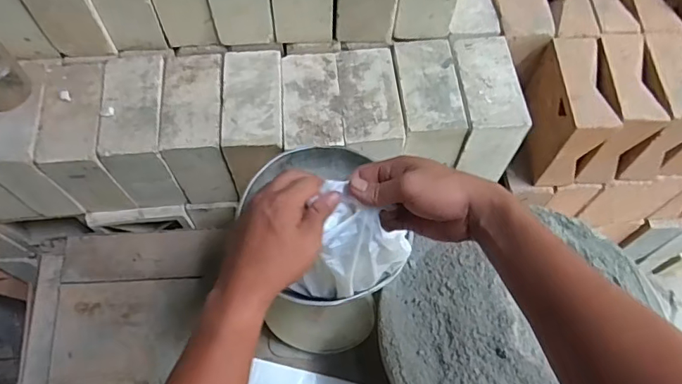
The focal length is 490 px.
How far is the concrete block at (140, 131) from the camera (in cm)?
91.0
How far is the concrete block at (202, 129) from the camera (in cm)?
92.0
